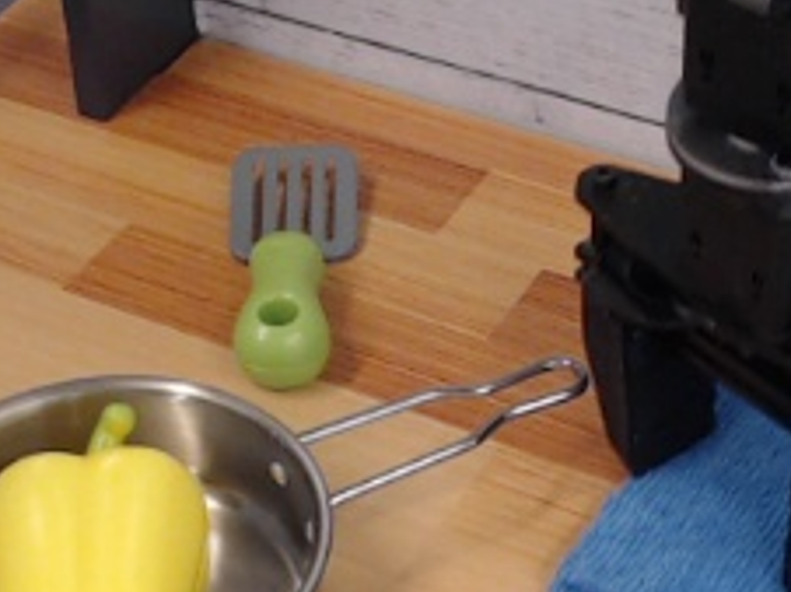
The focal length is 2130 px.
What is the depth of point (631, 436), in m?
0.473
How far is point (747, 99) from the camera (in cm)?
37.4
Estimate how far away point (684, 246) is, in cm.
41.5
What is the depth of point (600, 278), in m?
0.448
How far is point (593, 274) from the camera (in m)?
0.448
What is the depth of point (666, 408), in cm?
47.6
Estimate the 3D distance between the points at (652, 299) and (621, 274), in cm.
0.8
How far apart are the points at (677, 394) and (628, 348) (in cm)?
2.9
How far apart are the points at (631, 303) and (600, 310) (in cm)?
0.7
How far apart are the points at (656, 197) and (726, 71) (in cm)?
7.0
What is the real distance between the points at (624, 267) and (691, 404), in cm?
4.7
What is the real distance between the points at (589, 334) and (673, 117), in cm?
7.8
